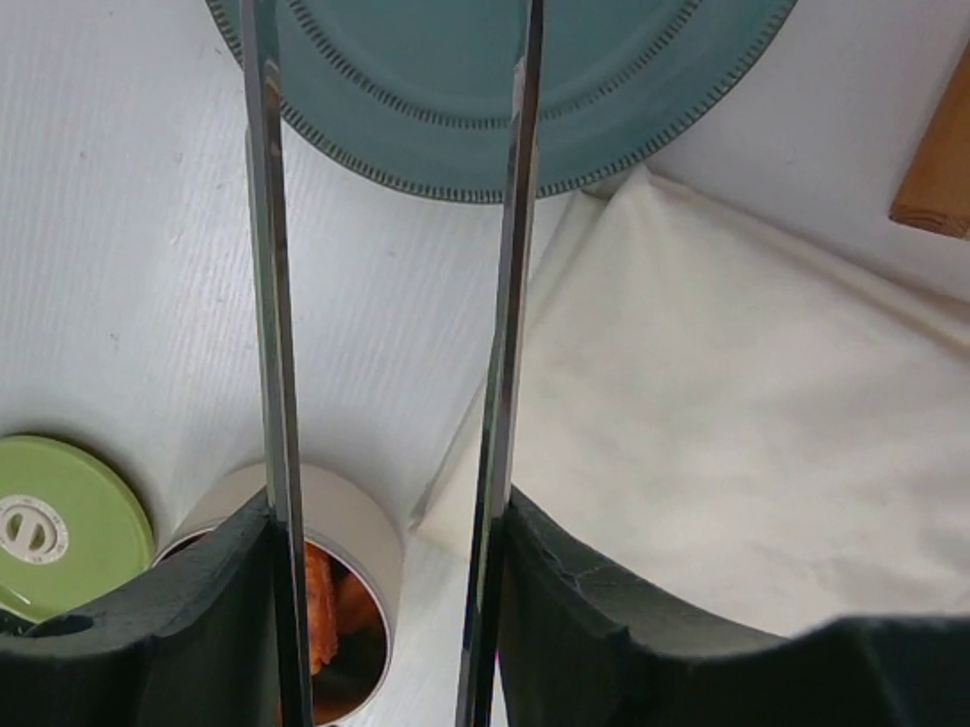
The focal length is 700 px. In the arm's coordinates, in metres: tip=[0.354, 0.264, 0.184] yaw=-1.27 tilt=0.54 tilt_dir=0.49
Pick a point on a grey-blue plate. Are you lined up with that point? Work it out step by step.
Grey-blue plate: pixel (395, 63)
Spot straight below the gripper: (435, 311)
Gap right in the picture ≈ -0.017 m
Gap up in the picture ≈ 0.098 m
Picture right, in the arm's axes = (cos(yaw), sin(yaw)) = (cos(-1.27), sin(-1.27)) = (0.296, -0.955)
Picture up, in the arm's axes = (-sin(yaw), cos(yaw)) = (0.955, 0.296)
Move = gap right · picture right + gap up · picture up = -0.017 · (0.296, -0.955) + 0.098 · (0.955, 0.296) = (0.089, 0.045) m
Goal = tip + move = (0.354, 0.264) + (0.089, 0.045) = (0.443, 0.309) m
Distance to move = √(0.089² + 0.045²) = 0.100 m
Lined up (within 0.02 m)? 0.100 ≥ 0.02, so no
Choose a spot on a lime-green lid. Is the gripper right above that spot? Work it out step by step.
Lime-green lid: pixel (47, 531)
Spot straight below the gripper: (435, 311)
Gap right in the picture ≈ -0.200 m
Gap up in the picture ≈ -0.121 m
Picture right, in the arm's axes = (cos(yaw), sin(yaw)) = (cos(-1.27), sin(-1.27)) = (0.296, -0.955)
Picture up, in the arm's axes = (-sin(yaw), cos(yaw)) = (0.955, 0.296)
Move = gap right · picture right + gap up · picture up = -0.200 · (0.296, -0.955) + (-0.121) · (0.955, 0.296) = (-0.175, 0.155) m
Goal = tip + move = (0.354, 0.264) + (-0.175, 0.155) = (0.179, 0.419) m
Distance to move = √((-0.175)² + 0.155²) = 0.234 m
Lined up (within 0.02 m)? 0.234 ≥ 0.02, so no
